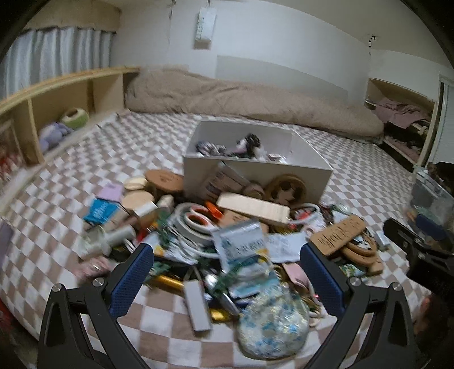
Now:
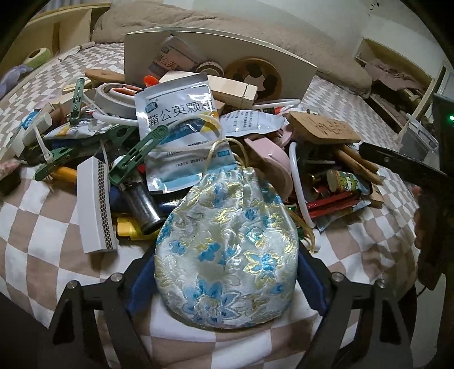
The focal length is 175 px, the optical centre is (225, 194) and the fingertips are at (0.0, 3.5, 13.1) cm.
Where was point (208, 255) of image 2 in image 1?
[267, 327]
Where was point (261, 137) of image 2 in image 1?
[292, 263]
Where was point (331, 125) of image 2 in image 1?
[340, 229]
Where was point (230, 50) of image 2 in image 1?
[268, 172]
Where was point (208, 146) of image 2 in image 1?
[263, 272]
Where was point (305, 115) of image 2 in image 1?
[320, 234]
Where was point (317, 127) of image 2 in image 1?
[328, 241]
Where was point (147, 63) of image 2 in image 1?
[204, 182]
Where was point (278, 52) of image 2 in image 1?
[303, 168]
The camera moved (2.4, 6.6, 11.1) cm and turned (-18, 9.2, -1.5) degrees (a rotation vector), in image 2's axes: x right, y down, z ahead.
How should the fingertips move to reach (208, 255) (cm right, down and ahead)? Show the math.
Same point in image 1: (267, 327)
Lens distortion: too large to triangulate
Depth ≈ 8.8 cm
Right of the camera ≈ -0.9 cm
Down from the camera ≈ 3.2 cm
From the fingertips = (right, down, depth) - fingertips = (-0.9, 3.2, 8.8) - (0.0, 3.5, 13.1) = (-0.9, -0.3, -4.3) cm
If I closed now, would that point be between the fingertips? maybe
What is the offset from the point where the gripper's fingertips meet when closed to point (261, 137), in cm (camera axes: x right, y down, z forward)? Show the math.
Same point in image 1: (292, 263)
Lens distortion: too large to triangulate
Depth ≈ 12.8 cm
Right of the camera ≈ 2.8 cm
Down from the camera ≈ -4.4 cm
From the fingertips = (right, down, depth) - fingertips = (2.8, -4.4, 12.8) - (0.0, 3.5, 13.1) = (2.8, -7.9, -0.3) cm
If I closed now, would that point be between the fingertips? no
